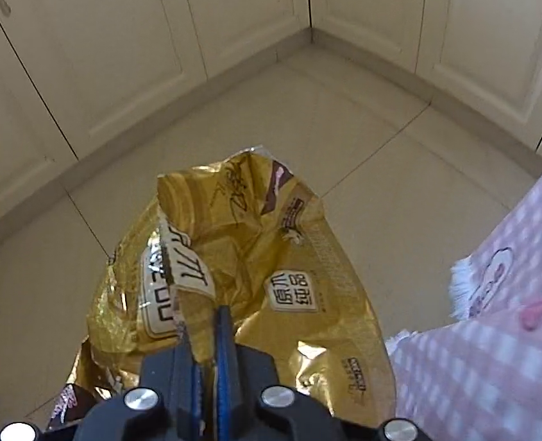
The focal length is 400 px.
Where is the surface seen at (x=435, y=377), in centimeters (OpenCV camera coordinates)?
(11.2, 10.1, 23.1)

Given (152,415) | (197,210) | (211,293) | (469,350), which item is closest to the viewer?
(152,415)

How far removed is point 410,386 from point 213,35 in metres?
0.986

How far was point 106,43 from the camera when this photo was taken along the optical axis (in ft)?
2.568

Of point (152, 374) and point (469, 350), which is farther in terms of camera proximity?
point (469, 350)

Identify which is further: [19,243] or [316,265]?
[19,243]

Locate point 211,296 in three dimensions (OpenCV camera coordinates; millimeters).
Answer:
(-18, 23, 119)

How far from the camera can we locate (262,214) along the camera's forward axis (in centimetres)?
15.8

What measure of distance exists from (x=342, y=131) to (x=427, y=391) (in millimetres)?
872

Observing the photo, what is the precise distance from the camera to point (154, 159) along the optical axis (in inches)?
40.09

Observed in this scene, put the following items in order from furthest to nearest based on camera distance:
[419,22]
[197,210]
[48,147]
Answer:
[419,22]
[48,147]
[197,210]

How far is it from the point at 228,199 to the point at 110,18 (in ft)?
2.680

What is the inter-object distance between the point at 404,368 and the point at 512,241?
0.150 metres

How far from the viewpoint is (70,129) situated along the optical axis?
0.858m

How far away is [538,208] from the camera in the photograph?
277 millimetres

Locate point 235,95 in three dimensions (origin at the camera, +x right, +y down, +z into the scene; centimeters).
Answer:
(-10.0, -37.4, 114.5)

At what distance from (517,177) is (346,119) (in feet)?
1.666

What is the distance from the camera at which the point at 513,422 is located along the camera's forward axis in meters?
0.134

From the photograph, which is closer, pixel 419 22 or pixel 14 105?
pixel 14 105

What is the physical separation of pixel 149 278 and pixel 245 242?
39mm

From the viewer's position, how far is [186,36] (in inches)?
36.62

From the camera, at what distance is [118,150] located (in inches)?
39.66

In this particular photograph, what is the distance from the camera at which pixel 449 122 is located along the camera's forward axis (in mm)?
1035
